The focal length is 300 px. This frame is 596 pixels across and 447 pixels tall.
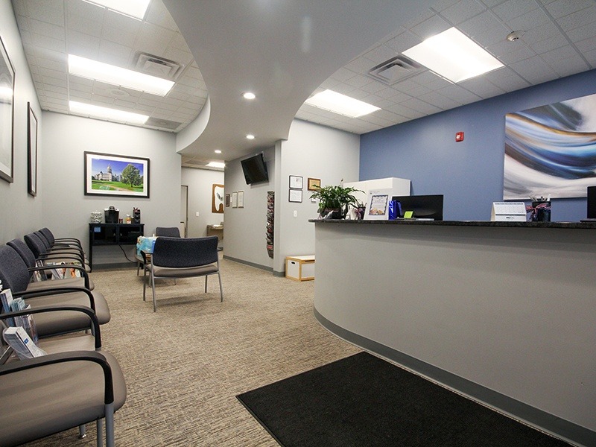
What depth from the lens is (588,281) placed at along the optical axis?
57.9 inches

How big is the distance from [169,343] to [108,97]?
13.9 ft

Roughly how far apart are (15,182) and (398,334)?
12.6ft

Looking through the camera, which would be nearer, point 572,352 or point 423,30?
point 572,352

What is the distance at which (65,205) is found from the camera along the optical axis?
225 inches

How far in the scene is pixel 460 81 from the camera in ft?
13.7

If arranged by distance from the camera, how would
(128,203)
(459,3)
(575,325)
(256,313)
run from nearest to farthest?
(575,325) → (459,3) → (256,313) → (128,203)

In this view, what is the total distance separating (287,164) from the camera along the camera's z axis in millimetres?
5785

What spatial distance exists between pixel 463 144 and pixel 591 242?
407 centimetres

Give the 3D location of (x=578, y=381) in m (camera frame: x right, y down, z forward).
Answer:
(1.40, 0.79, 1.50)

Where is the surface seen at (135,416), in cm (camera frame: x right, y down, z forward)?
(-91, 108, 168)

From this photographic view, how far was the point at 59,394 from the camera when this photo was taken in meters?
1.03

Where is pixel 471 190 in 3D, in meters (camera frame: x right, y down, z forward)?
(2.84, -0.54, 4.91)

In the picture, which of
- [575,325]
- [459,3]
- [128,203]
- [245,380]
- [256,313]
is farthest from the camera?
[128,203]

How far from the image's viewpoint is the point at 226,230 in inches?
313

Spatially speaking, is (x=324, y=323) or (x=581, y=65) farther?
(x=581, y=65)

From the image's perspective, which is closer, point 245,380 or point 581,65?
point 245,380

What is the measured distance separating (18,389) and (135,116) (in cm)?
589

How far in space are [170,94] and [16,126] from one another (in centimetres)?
212

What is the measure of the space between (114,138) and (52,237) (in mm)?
2512

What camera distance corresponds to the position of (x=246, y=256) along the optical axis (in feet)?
23.0

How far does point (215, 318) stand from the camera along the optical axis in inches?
129

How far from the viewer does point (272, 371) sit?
219 centimetres
